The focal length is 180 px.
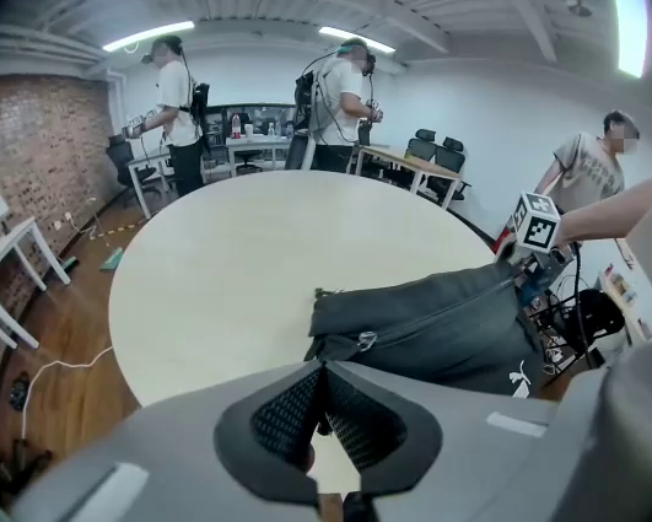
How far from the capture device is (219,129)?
121.42 inches

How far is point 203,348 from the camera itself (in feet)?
0.63

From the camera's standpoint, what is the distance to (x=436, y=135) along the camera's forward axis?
2.65 metres

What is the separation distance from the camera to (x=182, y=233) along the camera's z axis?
0.37m

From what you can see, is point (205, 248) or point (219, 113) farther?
point (219, 113)

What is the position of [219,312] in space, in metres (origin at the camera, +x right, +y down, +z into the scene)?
(-0.153, 0.073, 0.236)

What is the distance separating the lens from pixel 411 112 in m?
2.91

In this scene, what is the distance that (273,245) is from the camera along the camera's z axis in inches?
14.68

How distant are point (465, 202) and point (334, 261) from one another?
3245mm

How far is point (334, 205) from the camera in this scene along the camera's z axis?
1.841 ft

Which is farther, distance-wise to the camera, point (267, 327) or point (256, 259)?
point (256, 259)

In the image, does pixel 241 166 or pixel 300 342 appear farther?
pixel 241 166

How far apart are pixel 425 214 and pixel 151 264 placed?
78.1cm

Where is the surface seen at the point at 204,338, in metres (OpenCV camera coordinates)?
(-0.159, 0.100, 0.203)

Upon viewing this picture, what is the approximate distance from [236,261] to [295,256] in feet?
0.37

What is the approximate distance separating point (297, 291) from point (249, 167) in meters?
4.20

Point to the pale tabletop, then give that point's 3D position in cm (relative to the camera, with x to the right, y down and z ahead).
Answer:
(249, 245), at (-15.7, -3.4, 36.5)

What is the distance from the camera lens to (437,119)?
252.4cm
